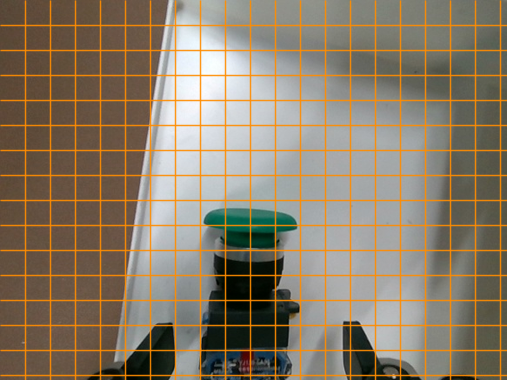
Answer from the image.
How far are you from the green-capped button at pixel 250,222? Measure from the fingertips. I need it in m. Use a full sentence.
The gap from the gripper tips to the green-capped button at pixel 250,222 is around 0.064 meters.

